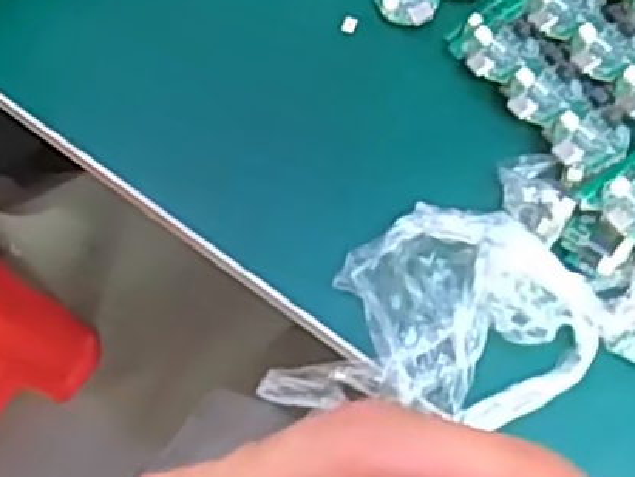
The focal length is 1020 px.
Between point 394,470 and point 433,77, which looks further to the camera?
point 433,77

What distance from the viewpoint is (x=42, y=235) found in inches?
45.35

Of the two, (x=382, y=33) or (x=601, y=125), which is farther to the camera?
(x=382, y=33)

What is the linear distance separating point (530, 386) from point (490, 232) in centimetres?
5.2

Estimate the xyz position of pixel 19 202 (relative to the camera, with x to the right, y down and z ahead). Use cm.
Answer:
(-33.8, -4.1, 117.1)

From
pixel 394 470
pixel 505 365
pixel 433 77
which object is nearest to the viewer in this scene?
pixel 394 470

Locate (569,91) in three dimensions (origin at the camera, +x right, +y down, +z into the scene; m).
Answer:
(0.086, -0.050, 0.344)

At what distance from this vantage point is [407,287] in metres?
0.34

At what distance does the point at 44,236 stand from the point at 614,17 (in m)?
0.90

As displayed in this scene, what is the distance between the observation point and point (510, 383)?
333 mm

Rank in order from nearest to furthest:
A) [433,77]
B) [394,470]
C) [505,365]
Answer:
[394,470], [505,365], [433,77]

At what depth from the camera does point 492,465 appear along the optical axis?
0.18m

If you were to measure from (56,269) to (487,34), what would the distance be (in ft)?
2.78

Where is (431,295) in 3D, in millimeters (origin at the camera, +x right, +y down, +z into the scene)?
(38, 19, 341)

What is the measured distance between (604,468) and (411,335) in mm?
77

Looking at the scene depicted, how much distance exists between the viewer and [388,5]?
15.04 inches

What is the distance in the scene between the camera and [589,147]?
0.34m

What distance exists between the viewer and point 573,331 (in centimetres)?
33.0

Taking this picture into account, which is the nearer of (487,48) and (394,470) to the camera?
(394,470)

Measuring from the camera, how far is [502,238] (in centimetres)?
33.7

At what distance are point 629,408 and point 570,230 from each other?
0.06 metres

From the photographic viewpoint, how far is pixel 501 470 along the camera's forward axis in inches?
7.03

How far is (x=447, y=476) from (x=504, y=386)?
160 mm
